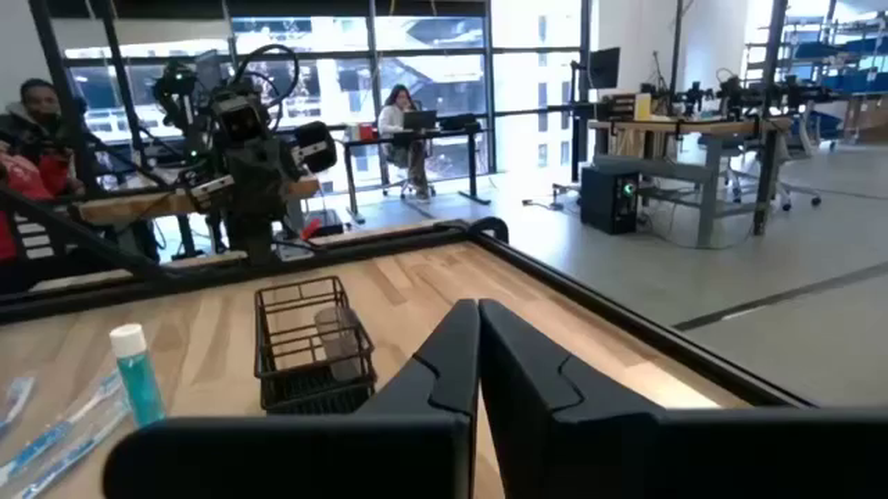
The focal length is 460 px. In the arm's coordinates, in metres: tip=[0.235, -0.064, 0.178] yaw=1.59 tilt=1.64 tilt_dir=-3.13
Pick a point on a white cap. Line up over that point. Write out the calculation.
White cap: at (128, 334)
Going straight down, the gripper lands: below the image
Gap right in the image ~ -0.272 m
Gap up in the image ~ 0.224 m
Image right, in the arm's axes = (cos(yaw), sin(yaw)) = (cos(1.59), sin(1.59)) = (-0.019, 1.000)
Image up, in the arm's axes = (-sin(yaw), cos(yaw)) = (-1.000, -0.019)
Move = gap right * image right + gap up * image up = -0.272 * (-0.019, 1.000) + 0.224 * (-1.000, -0.019) = (-0.219, -0.276) m
New position = tip + move = (0.235, -0.064) + (-0.219, -0.276) = (0.016, -0.340) m
Length of the move = sqrt((-0.219)**2 + (-0.276)**2) = 0.352 m
Lined up before the move (within 0.02 m)? 0.352 >= 0.02, so no
